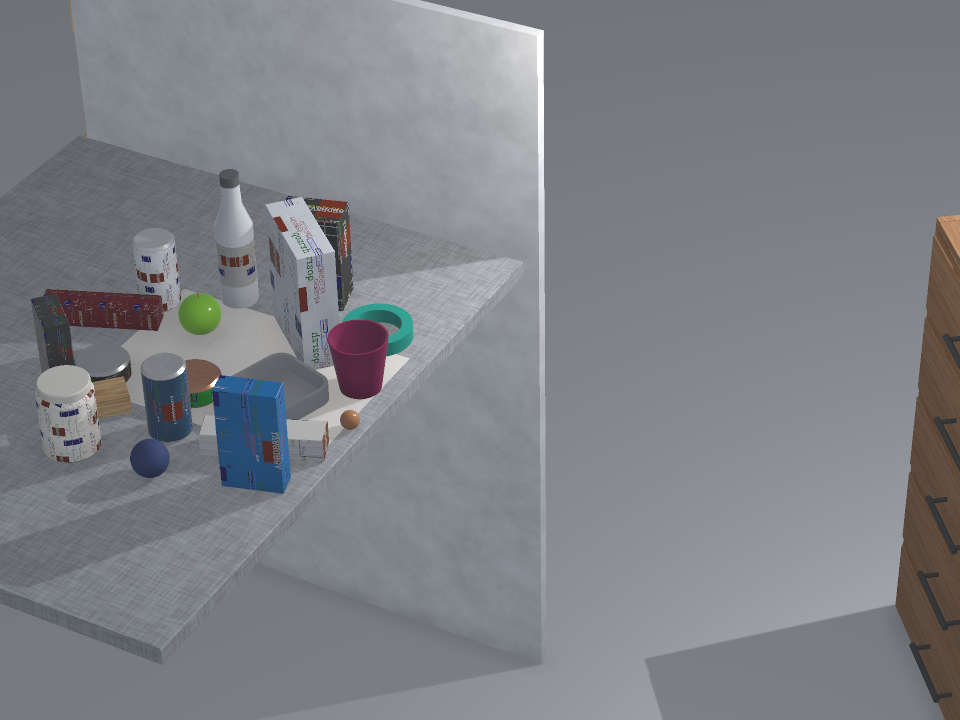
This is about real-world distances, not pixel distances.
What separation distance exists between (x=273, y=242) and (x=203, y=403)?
10.78 inches

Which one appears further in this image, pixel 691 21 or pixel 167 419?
pixel 691 21

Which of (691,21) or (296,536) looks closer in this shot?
(296,536)

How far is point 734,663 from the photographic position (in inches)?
183.61

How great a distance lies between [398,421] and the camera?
4.51 meters

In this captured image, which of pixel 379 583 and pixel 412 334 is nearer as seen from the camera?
pixel 412 334

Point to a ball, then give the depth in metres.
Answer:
[149,458], 3.643 metres

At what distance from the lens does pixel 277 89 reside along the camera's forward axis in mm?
4223

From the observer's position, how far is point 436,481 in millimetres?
4545

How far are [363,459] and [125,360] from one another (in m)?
0.84

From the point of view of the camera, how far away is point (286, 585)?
4.86 metres

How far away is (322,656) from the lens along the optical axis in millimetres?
4700

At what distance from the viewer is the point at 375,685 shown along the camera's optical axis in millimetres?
4635

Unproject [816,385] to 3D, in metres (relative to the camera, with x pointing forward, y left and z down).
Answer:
(5.344, -0.706, 0.054)

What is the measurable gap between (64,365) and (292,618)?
1.21 metres

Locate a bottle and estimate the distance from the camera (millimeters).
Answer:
(235,246), 3951 millimeters

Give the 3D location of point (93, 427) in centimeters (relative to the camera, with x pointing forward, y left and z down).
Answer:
(369.7, 56.1, 9.8)

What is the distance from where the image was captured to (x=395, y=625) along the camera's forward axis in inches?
187.59

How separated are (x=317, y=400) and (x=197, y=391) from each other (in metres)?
0.18
